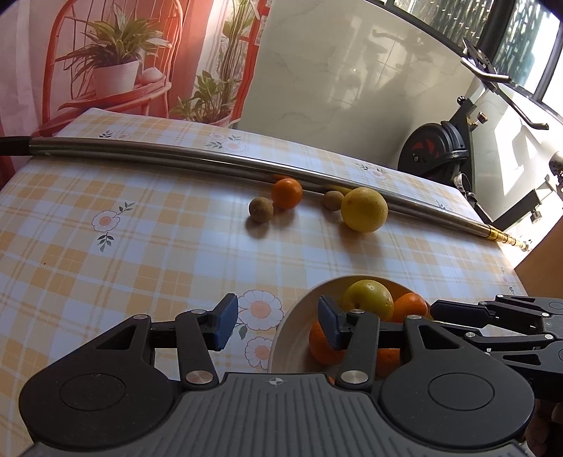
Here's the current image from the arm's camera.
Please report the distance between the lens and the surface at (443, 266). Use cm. 32.1 cm
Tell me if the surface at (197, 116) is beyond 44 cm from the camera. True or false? true
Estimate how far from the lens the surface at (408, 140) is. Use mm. 1301 mm
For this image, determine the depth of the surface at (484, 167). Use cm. 101.8 cm
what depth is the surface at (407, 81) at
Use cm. 115.1 cm
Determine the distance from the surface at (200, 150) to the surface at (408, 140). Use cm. 138.6 cm
